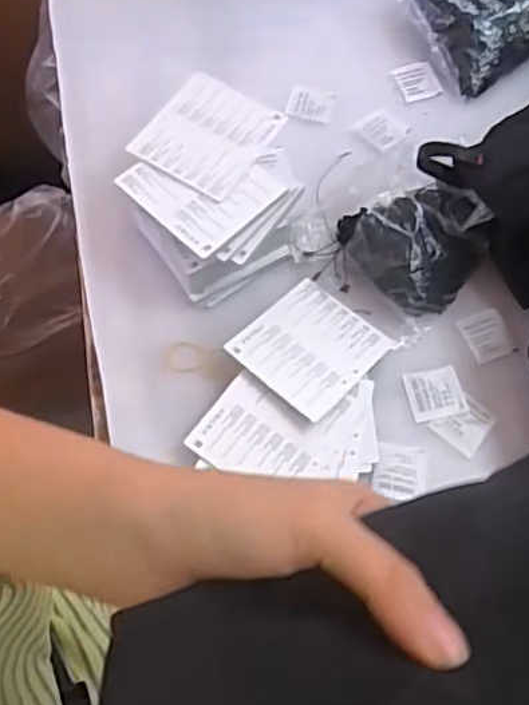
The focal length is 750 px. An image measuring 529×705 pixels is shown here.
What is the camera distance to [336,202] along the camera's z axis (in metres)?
0.621

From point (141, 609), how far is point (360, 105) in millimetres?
554

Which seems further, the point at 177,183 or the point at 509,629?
the point at 177,183

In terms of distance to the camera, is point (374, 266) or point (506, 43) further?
point (506, 43)

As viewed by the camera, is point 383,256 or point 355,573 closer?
point 355,573

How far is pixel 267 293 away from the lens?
60.2 centimetres

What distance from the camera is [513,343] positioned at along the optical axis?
593 mm

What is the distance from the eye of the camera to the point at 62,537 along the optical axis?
10.66 inches

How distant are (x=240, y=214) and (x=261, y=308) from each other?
0.079 meters

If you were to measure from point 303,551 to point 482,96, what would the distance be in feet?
1.901

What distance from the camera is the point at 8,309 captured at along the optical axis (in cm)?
95.9

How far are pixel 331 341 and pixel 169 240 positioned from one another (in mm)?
146

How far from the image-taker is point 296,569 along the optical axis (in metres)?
0.246

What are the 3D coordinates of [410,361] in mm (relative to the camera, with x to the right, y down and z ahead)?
(114, 7, 583)

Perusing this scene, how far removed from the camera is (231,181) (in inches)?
22.56

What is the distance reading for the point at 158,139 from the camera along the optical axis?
1.935 ft

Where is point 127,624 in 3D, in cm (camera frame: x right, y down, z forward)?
(-4.3, 8.6, 24.6)

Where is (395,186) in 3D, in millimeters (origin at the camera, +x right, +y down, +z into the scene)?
(107, -136, 602)

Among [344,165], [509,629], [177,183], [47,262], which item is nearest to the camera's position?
[509,629]

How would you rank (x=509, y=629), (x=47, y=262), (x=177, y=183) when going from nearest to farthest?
(x=509, y=629) < (x=177, y=183) < (x=47, y=262)

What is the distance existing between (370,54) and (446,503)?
0.567 metres

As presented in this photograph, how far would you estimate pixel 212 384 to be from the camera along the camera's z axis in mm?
571

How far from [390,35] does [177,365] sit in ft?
1.280
